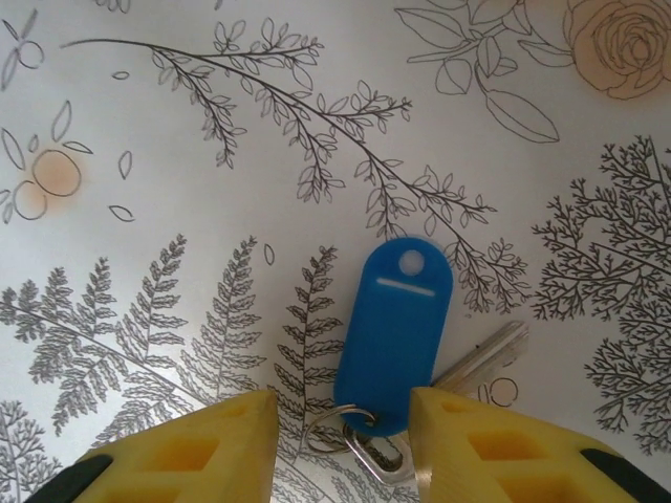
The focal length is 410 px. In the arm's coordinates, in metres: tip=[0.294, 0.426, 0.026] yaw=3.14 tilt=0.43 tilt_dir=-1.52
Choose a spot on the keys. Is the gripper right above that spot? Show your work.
Keys: at (396, 314)
Going straight down, the gripper lands at: (344, 398)
Error right in the image ≈ 0.013 m
Error up in the image ≈ 0.020 m
Image right, in the arm's axes = (cos(yaw), sin(yaw)) = (cos(3.14), sin(3.14)) = (-1.000, 0.002)
Image up, in the arm's axes = (-sin(yaw), cos(yaw)) = (-0.002, -1.000)
Move = error right · image right + error up · image up = 0.013 · (-1.000, 0.002) + 0.020 · (-0.002, -1.000) = (-0.013, -0.020) m
Target = tip + move = (0.294, 0.426) + (-0.013, -0.020) = (0.281, 0.406) m
Distance to move = √((-0.013)² + (-0.020)²) = 0.024 m
Lined up (within 0.02 m)? 0.024 ≥ 0.02, so no
